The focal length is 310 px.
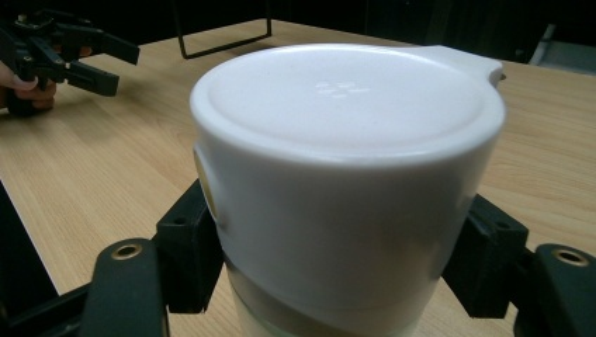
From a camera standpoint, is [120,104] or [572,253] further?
[120,104]

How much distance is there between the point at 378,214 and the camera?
0.167 ft

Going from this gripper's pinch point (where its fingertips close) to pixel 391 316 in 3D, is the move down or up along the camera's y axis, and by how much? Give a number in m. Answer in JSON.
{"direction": "down", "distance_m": 0.028}

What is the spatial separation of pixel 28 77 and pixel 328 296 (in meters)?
0.422

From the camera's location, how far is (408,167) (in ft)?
0.154

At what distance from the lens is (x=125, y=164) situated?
29.2 cm

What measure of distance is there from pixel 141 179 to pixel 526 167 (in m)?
0.362

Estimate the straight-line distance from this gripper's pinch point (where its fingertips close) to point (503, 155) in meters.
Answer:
0.284

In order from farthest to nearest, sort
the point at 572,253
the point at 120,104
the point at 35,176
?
the point at 120,104 → the point at 35,176 → the point at 572,253

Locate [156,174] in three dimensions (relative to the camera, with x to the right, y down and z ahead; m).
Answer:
(-0.129, 0.006, 0.279)

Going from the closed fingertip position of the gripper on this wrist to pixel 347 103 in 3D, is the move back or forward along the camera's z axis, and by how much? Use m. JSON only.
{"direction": "back", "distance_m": 0.052}

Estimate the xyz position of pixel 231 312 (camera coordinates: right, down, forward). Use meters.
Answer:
(-0.038, 0.082, 0.173)

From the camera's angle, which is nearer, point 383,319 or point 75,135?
point 383,319

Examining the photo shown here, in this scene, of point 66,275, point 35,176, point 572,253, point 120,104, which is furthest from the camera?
point 120,104

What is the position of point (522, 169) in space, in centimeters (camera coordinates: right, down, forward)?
(21.6, 0.1, 29.2)

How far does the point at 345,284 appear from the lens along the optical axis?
0.060 metres

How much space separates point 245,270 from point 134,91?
438 mm

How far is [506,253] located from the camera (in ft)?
0.221

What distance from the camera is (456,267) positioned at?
0.078 m

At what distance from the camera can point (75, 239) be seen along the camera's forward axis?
0.719ft

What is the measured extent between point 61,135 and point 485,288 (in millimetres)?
407

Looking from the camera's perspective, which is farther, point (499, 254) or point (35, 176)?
point (35, 176)

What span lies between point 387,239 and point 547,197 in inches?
11.18

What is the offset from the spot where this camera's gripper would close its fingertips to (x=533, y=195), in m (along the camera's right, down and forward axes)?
(0.193, 0.017, 0.147)

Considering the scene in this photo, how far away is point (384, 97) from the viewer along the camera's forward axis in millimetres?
62

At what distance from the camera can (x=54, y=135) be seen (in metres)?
0.334

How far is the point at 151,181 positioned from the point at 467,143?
10.76 inches
